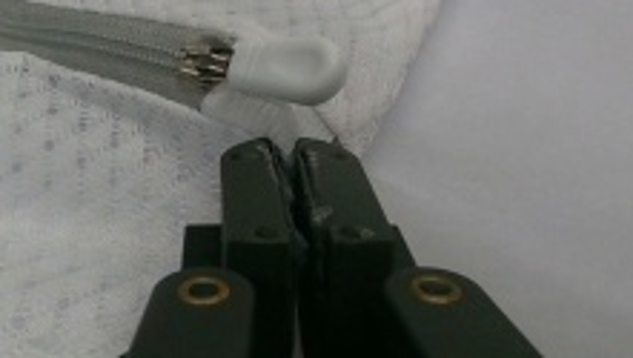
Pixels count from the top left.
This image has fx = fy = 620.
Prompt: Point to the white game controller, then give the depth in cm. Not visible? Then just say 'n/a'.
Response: n/a

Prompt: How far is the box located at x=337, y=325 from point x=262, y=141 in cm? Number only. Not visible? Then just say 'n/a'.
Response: n/a

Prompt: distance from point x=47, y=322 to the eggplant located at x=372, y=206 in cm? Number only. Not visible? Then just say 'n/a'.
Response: n/a

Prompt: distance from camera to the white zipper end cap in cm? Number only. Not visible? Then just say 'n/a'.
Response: 9.9

